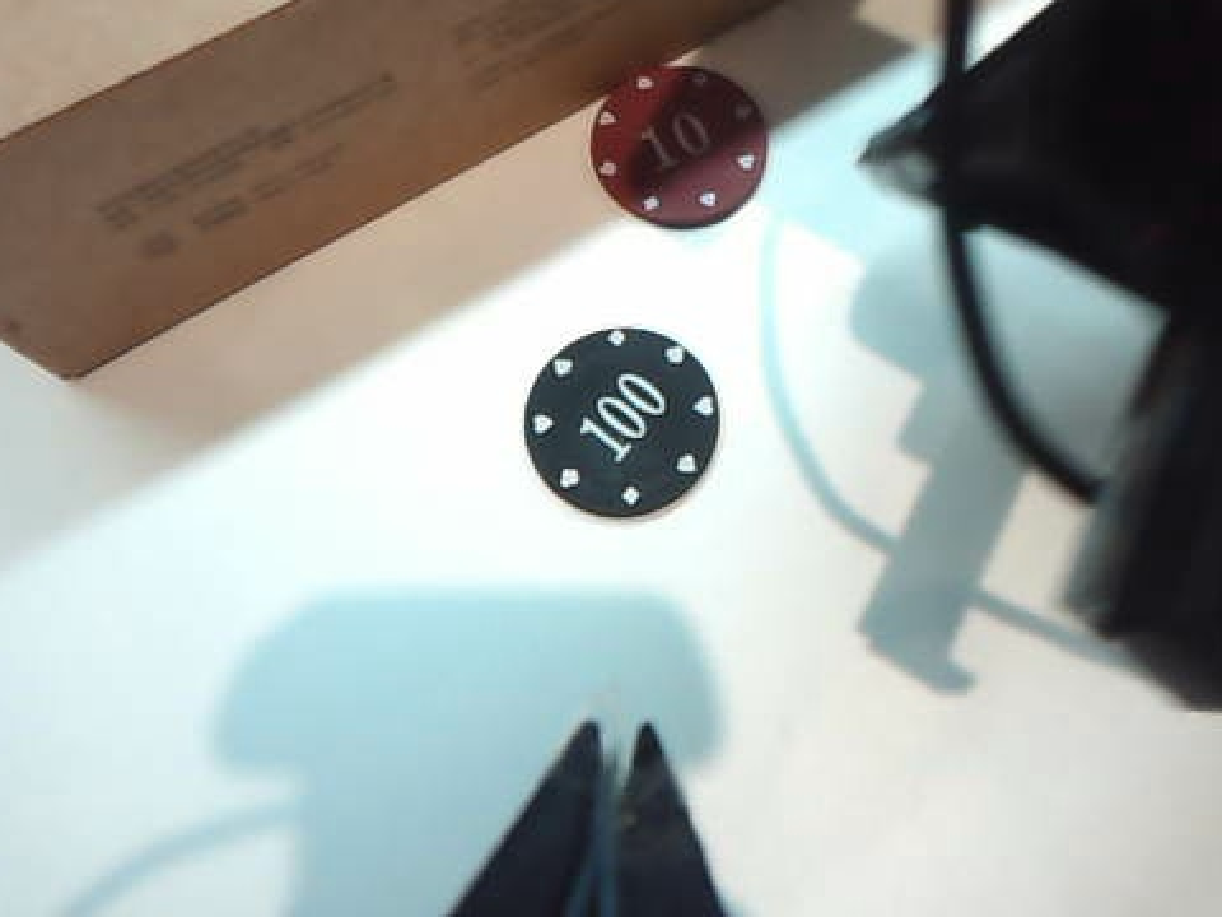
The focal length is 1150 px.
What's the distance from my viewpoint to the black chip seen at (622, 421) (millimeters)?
Looks like 226 millimeters.

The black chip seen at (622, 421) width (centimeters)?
About 3.8 centimeters across.

